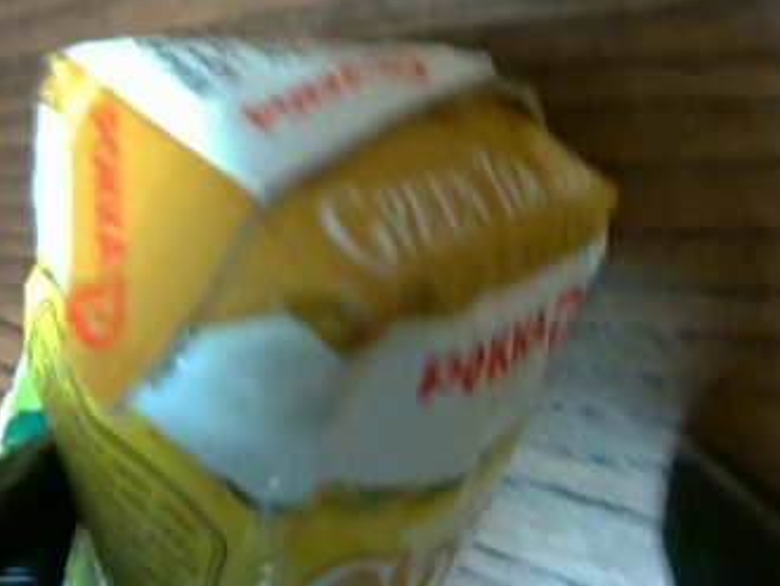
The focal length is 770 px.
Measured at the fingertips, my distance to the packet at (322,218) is 4.8 cm.
